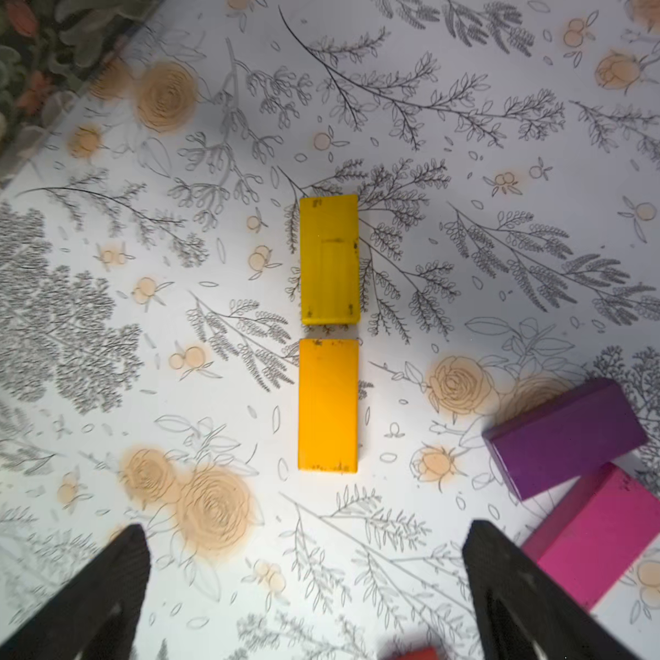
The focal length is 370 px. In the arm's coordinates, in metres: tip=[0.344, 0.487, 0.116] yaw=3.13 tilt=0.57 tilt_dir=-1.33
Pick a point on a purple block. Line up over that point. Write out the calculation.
Purple block: pixel (550, 445)
Spot straight below the gripper: (333, 461)
Gap right in the image ~ 0.097 m
Gap up in the image ~ 0.010 m
Image right, in the arm's axes = (cos(yaw), sin(yaw)) = (cos(3.13), sin(3.13)) = (-1.000, 0.012)
Image up, in the arm's axes = (-sin(yaw), cos(yaw)) = (-0.012, -1.000)
Move = gap right * image right + gap up * image up = 0.097 * (-1.000, 0.012) + 0.010 * (-0.012, -1.000) = (-0.097, -0.009) m
Target = tip + move = (0.344, 0.487) + (-0.097, -0.009) = (0.247, 0.478) m
Distance to move = sqrt((-0.097)**2 + (-0.009)**2) = 0.097 m
Already lined up (within 0.02 m)? 0.097 >= 0.02, so no
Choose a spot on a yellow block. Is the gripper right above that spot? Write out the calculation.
Yellow block: pixel (326, 356)
Spot straight below the gripper: (333, 461)
Gap right in the image ~ -0.004 m
Gap up in the image ~ 0.047 m
Image right, in the arm's axes = (cos(yaw), sin(yaw)) = (cos(3.13), sin(3.13)) = (-1.000, 0.012)
Image up, in the arm's axes = (-sin(yaw), cos(yaw)) = (-0.012, -1.000)
Move = gap right * image right + gap up * image up = -0.004 * (-1.000, 0.012) + 0.047 * (-0.012, -1.000) = (0.003, -0.047) m
Target = tip + move = (0.344, 0.487) + (0.003, -0.047) = (0.347, 0.440) m
Distance to move = sqrt(0.003**2 + (-0.047)**2) = 0.047 m
Lined up (within 0.02 m)? 0.047 >= 0.02, so no
